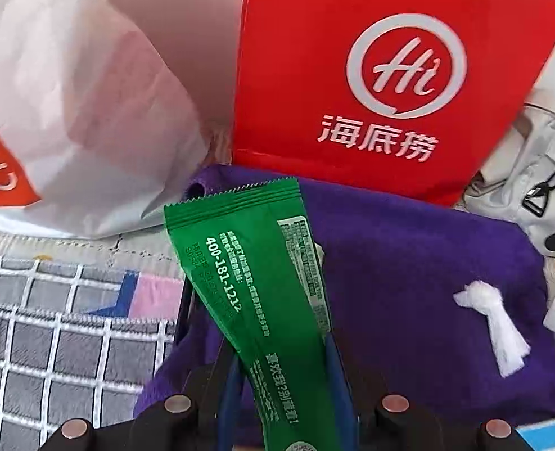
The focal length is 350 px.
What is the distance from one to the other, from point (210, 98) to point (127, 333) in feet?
0.70

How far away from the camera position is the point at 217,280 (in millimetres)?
95

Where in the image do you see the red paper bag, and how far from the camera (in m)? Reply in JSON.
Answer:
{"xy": [391, 45], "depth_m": 0.195}

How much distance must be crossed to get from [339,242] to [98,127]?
21.3cm

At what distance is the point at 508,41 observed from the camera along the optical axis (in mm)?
176

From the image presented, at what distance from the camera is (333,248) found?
0.963ft

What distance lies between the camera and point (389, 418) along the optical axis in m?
0.07

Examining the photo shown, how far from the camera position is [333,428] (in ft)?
0.34

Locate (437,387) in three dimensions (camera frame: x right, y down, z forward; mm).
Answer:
(127, 126, 232)

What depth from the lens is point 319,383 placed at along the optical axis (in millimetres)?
105

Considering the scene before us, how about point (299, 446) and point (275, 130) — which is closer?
point (299, 446)

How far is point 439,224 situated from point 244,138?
198 millimetres

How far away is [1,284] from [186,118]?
0.21 metres

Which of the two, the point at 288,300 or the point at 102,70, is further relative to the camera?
the point at 102,70

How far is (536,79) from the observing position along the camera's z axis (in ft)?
0.65

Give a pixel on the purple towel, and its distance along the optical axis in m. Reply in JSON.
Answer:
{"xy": [425, 287], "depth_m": 0.286}

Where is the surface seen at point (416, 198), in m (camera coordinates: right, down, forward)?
(0.131, -0.027, 0.308)

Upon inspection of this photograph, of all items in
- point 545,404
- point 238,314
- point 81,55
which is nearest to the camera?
point 238,314

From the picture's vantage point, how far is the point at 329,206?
11.77 inches
